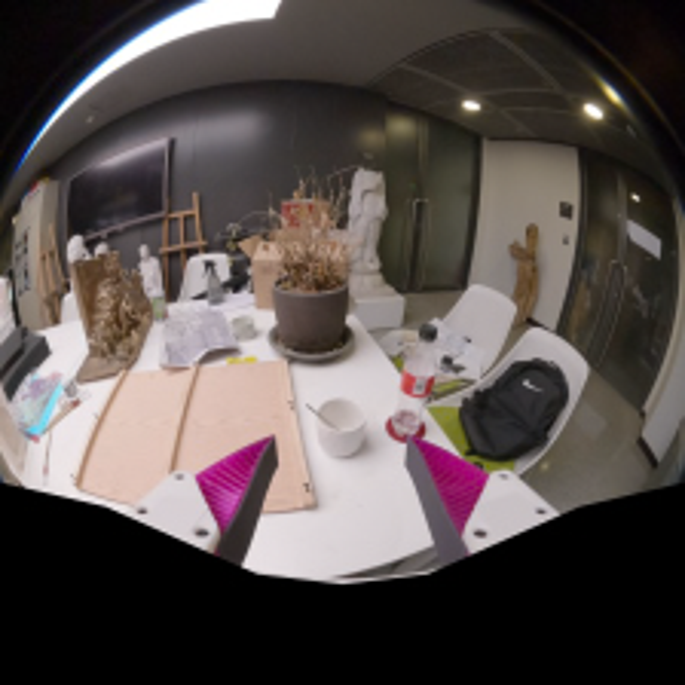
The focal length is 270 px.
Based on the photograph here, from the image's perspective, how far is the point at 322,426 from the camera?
0.447 meters

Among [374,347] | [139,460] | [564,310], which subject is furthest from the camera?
[564,310]

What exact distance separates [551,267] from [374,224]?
92.75 inches

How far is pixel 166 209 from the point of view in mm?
1914

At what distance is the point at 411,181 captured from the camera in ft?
9.496

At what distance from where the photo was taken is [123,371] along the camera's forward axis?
0.609 meters

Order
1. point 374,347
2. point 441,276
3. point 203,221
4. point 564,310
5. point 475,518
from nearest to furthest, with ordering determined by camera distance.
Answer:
point 475,518 < point 374,347 < point 203,221 < point 564,310 < point 441,276

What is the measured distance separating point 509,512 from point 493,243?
427.3 centimetres

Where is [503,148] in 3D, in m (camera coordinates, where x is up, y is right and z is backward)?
(2.823, 2.326, -2.537)

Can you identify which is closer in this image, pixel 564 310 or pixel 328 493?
pixel 328 493

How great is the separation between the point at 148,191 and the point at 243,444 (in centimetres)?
271.4

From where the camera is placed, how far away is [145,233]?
1.982m

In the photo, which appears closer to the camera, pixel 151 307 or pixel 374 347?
pixel 374 347

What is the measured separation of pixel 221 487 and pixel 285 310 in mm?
647

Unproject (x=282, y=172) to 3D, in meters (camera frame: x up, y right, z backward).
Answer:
(1.686, -0.615, -2.241)

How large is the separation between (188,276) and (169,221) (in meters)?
0.930

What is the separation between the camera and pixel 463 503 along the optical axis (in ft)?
0.264

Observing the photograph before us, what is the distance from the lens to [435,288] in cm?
384.7

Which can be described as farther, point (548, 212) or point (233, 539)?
point (548, 212)

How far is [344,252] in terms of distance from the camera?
2.547 feet

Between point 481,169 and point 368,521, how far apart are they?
4454 mm

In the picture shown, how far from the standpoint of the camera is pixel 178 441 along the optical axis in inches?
17.88

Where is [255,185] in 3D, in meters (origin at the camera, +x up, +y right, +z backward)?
(1.541, -0.878, -2.207)
